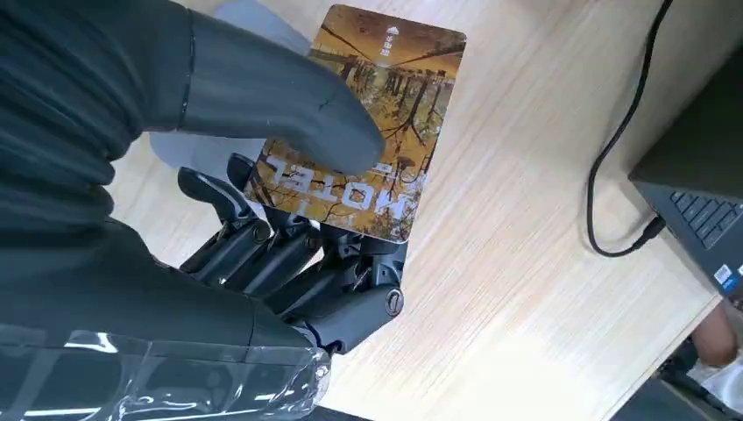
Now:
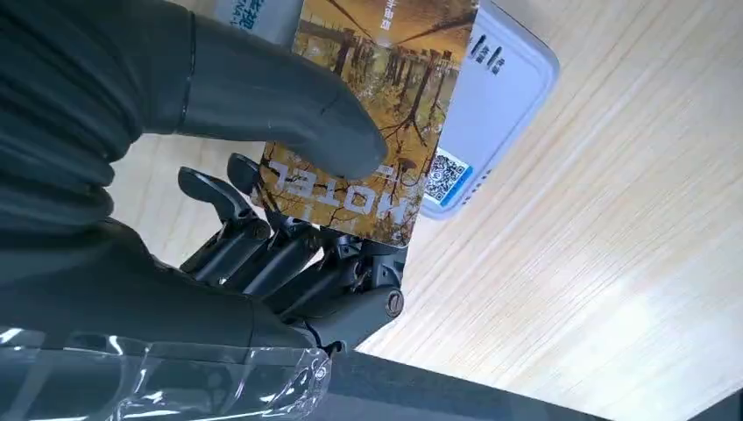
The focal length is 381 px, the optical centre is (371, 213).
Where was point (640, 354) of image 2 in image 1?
[528, 384]
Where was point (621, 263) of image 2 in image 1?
[499, 295]
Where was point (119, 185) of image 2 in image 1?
hidden
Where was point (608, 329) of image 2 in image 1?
[499, 359]
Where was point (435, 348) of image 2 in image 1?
[352, 385]
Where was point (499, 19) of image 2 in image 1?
hidden
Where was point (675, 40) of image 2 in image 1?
[504, 125]
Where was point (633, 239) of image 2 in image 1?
[504, 273]
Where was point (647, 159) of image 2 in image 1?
[502, 208]
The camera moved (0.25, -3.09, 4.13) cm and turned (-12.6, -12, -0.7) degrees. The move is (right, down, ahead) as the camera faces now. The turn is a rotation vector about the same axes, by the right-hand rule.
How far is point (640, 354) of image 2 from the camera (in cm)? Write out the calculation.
Same point in image 1: (528, 384)
Lens distortion: small
Corrected for the turn = (528, 384) rotated by (12.6, 12, 0.7) degrees = (613, 306)
Disparity in y = 306 - 354 = -48 px
Pixels from centre = 306 - 213 = 93 px
Depth = (focal length * move down - pixels from centre * move ahead) / disparity = (381 * (-3.09) - 93 * 4.13) / (-48) = (-1177.29 - 384.09) / (-48) = -1561.38 / (-48) = 32.5 cm
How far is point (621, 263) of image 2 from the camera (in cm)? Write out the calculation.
Same point in image 1: (499, 295)
Lens distortion: small
Corrected for the turn = (499, 295) rotated by (12.6, 12, 0.7) degrees = (591, 216)
Disparity in y = 216 - 263 = -47 px
Pixels from centre = 216 - 213 = 3 px
Depth = (focal length * move down - pixels from centre * move ahead) / disparity = (381 * (-3.09) - 3 * 4.13) / (-47) = (-1177.29 - 12.39) / (-47) = -1189.68 / (-47) = 25.3 cm
